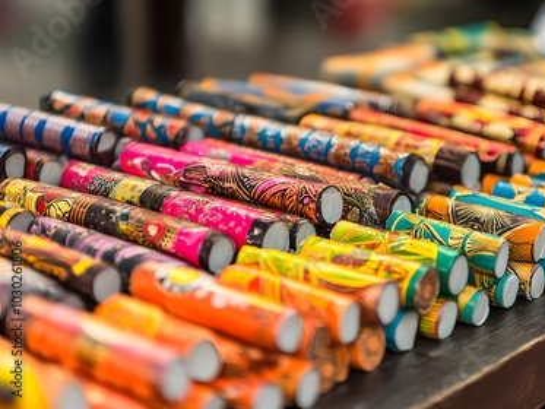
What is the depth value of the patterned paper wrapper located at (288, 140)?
83.4 cm.
